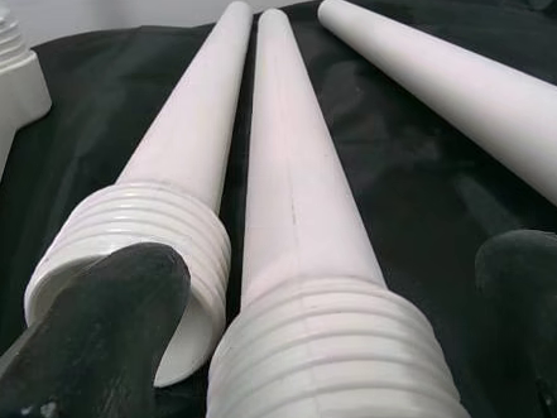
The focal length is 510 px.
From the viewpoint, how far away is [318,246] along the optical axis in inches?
4.61

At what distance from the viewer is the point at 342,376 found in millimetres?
77

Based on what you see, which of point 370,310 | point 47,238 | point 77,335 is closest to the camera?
point 77,335

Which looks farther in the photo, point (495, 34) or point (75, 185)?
point (495, 34)

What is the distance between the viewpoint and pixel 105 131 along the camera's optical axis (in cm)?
26.6

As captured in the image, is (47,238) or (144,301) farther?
(47,238)

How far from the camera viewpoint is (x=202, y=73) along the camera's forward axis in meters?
0.239

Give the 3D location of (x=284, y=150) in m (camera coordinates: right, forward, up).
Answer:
(0.002, 0.166, 0.019)

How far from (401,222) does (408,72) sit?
0.320 feet

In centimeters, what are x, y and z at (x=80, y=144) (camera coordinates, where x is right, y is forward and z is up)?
(-9.9, 25.7, 3.2)

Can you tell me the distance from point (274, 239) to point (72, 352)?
0.066m

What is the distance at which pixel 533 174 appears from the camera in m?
0.160

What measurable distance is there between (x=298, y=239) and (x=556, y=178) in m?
0.085

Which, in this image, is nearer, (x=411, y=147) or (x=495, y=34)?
(x=411, y=147)

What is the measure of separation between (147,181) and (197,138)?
40mm

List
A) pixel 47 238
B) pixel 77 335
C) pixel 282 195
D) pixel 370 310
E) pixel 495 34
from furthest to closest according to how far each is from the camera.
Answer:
1. pixel 495 34
2. pixel 47 238
3. pixel 282 195
4. pixel 370 310
5. pixel 77 335

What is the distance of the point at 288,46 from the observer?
30.2 centimetres

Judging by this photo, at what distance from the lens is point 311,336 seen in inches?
3.32

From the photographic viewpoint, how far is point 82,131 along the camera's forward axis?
0.270 meters

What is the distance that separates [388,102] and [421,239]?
0.117 m

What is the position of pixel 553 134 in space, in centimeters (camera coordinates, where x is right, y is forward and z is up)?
(8.3, 15.0, 2.3)

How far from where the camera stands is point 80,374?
62mm

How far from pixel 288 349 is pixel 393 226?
0.102 m
